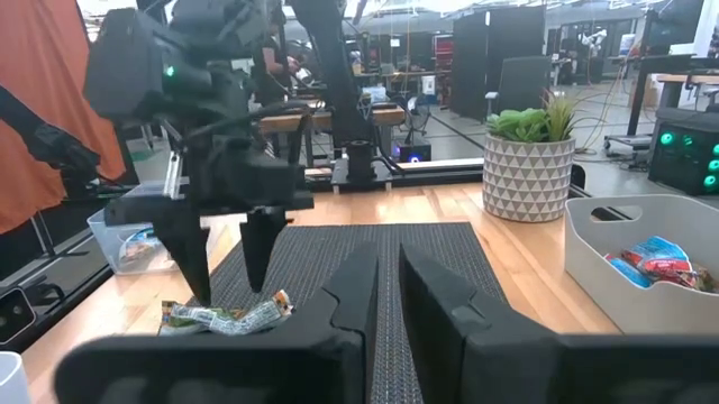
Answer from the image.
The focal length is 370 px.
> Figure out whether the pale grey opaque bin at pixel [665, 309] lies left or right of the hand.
Right.
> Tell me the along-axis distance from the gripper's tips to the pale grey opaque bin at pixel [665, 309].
13.5cm.
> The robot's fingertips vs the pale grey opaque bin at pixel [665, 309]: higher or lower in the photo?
Higher.
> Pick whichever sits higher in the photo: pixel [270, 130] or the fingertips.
Pixel [270, 130].
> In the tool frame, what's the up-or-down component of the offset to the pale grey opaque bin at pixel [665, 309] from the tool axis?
Down by 12.0cm.
